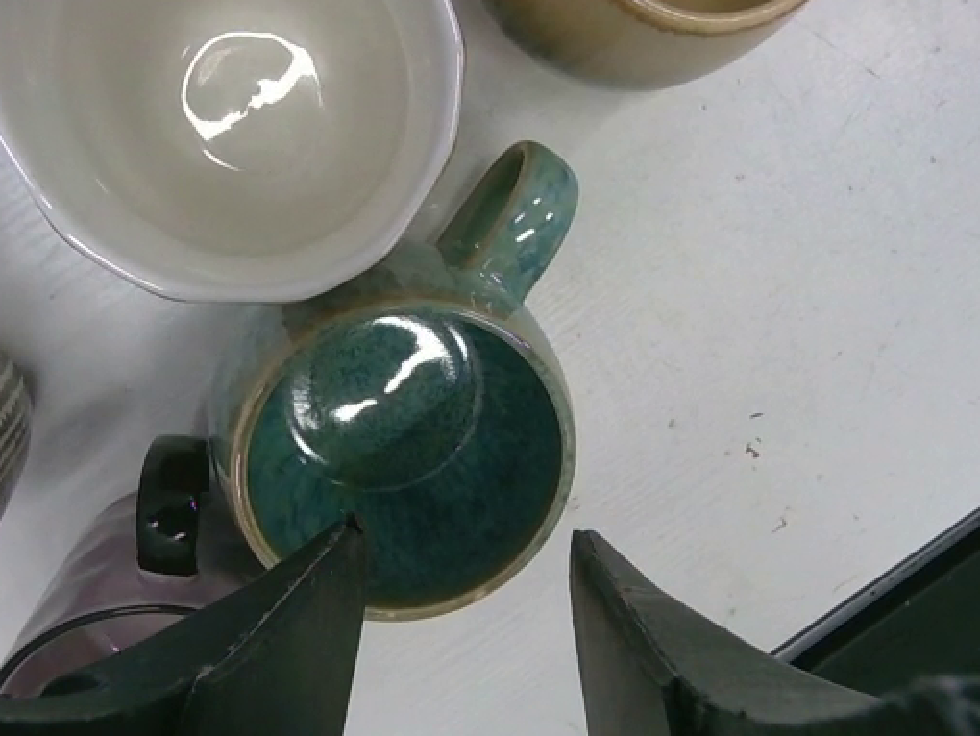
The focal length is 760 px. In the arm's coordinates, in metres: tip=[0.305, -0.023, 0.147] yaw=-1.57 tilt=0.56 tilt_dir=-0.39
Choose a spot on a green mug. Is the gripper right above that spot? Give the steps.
Green mug: at (398, 400)
Going straight down, the gripper lands at: (396, 373)
Gap right in the image ≈ 0.001 m
Gap up in the image ≈ -0.010 m
Image right, in the arm's axes = (cos(yaw), sin(yaw)) = (cos(-1.57), sin(-1.57)) = (0.001, -1.000)
Image up, in the arm's axes = (-sin(yaw), cos(yaw)) = (1.000, 0.001)
Move = gap right × image right + gap up × image up = 0.001 × (0.001, -1.000) + (-0.010) × (1.000, 0.001) = (-0.010, -0.001) m
New position = tip + move = (0.305, -0.023) + (-0.010, -0.001) = (0.295, -0.024) m
Distance to move = √((-0.010)² + (-0.001)²) = 0.010 m
Lined up (within 0.02 m)? 0.010 < 0.02, so yes
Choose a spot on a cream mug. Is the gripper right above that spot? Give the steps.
Cream mug: at (235, 141)
Going straight down, the gripper lands at: (396, 373)
Gap right in the image ≈ -0.046 m
Gap up in the image ≈ 0.076 m
Image right, in the arm's axes = (cos(yaw), sin(yaw)) = (cos(-1.57), sin(-1.57)) = (0.001, -1.000)
Image up, in the arm's axes = (-sin(yaw), cos(yaw)) = (1.000, 0.001)
Move = gap right × image right + gap up × image up = -0.046 × (0.001, -1.000) + 0.076 × (1.000, 0.001) = (0.076, 0.046) m
New position = tip + move = (0.305, -0.023) + (0.076, 0.046) = (0.381, 0.023) m
Distance to move = √(0.076² + 0.046²) = 0.089 m
Lined up (within 0.02 m)? 0.089 ≥ 0.02, so no
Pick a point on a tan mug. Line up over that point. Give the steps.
Tan mug: at (615, 35)
Going straight down, the gripper lands at: (396, 373)
Gap right in the image ≈ 0.048 m
Gap up in the image ≈ 0.098 m
Image right, in the arm's axes = (cos(yaw), sin(yaw)) = (cos(-1.57), sin(-1.57)) = (0.001, -1.000)
Image up, in the arm's axes = (-sin(yaw), cos(yaw)) = (1.000, 0.001)
Move = gap right × image right + gap up × image up = 0.048 × (0.001, -1.000) + 0.098 × (1.000, 0.001) = (0.098, -0.048) m
New position = tip + move = (0.305, -0.023) + (0.098, -0.048) = (0.403, -0.071) m
Distance to move = √(0.098² + (-0.048)²) = 0.109 m
Lined up before the move (within 0.02 m)? 0.109 ≥ 0.02, so no
